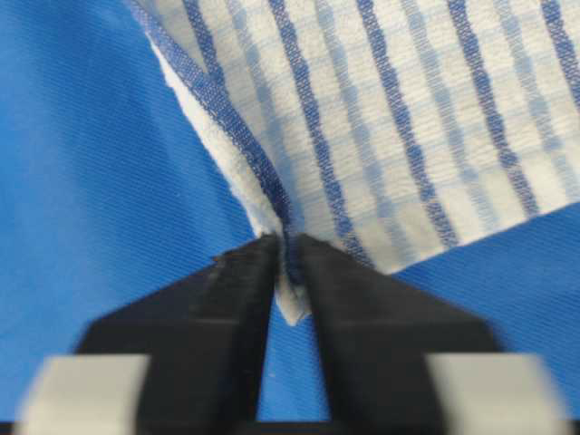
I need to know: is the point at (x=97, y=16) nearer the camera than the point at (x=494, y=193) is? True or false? false
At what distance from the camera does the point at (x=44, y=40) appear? 20.8 centimetres
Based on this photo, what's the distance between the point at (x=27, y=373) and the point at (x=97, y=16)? 13.3 centimetres
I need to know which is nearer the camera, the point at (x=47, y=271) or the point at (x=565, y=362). the point at (x=565, y=362)
